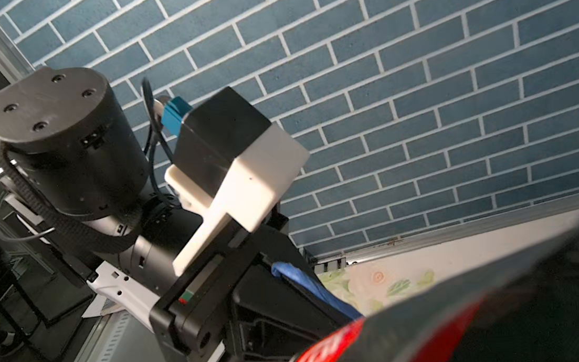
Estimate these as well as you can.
### Which of pixel <481, 43> and pixel <241, 324> is the camera farther from?
Pixel <481, 43> is further away.

### depth of pixel <208, 27>
Close to 539 mm.

### How far apart, point to point, are pixel <241, 324> and pixel <224, 289>?
About 22 mm, straight-line.

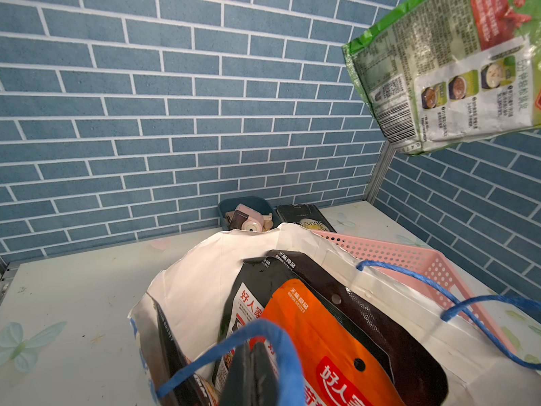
### Which of pixel <486, 197> and pixel <45, 159> is the camera farther from?
Pixel <486, 197> is further away.

### depth of pixel <194, 145>
Close to 566 mm.

### How far apart, point to point, are pixel <149, 221> and pixel <173, 55>?
About 380 mm, straight-line.

